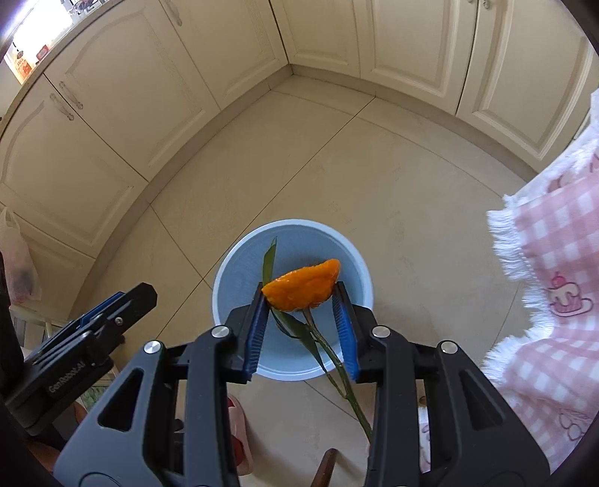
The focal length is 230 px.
Please estimate the real-world length of the small orange scrap at (302,288), taking its longest visible dimension. Approx. 0.033 metres.
Give me the depth of the small orange scrap at (302,288). Approx. 0.100 metres.
